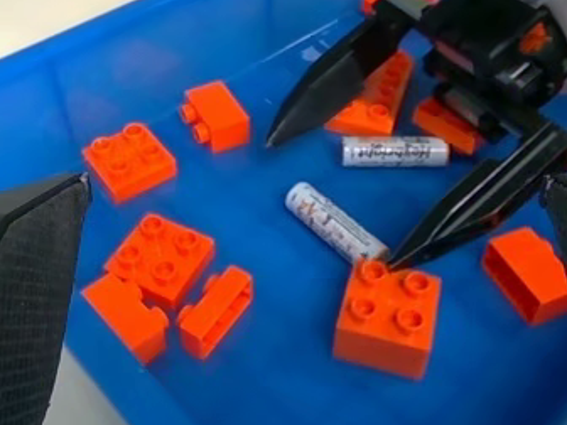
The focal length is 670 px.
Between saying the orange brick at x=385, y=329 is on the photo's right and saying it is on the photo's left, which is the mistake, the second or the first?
the second

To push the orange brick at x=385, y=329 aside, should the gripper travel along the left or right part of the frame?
right

